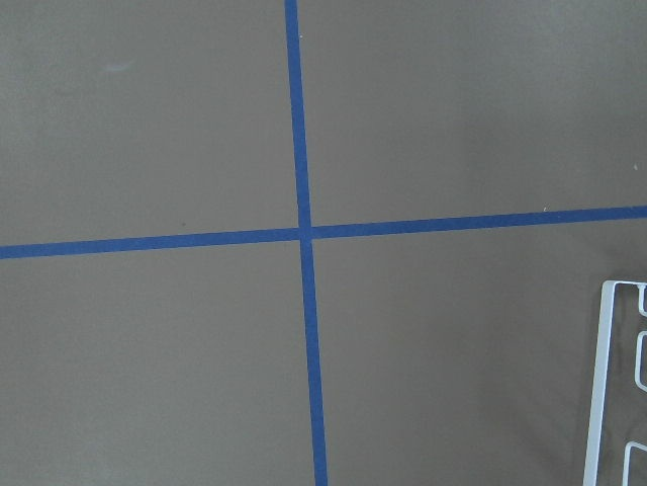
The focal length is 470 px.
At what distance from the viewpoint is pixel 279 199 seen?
0.383 meters

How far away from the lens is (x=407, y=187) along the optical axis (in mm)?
386

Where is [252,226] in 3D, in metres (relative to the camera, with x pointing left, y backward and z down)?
(0.058, -0.382, -0.015)

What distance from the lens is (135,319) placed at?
0.379 metres

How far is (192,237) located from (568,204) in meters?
0.311

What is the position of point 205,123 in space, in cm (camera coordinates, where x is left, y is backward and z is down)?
(9.6, -38.3, -9.9)

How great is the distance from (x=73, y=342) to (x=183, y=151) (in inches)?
7.00

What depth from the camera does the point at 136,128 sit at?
0.381 metres

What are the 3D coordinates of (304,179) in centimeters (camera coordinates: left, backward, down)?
(1.5, -38.4, -5.3)

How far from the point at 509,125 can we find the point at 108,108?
0.329 metres

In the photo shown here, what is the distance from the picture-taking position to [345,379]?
381mm

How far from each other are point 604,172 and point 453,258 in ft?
0.480

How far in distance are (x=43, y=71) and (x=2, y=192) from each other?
0.341ft

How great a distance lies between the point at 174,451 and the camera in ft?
1.238

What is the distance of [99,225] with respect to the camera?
1.243ft

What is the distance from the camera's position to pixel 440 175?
0.387m

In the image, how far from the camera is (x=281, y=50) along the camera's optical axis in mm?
386

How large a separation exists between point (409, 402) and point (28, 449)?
309mm
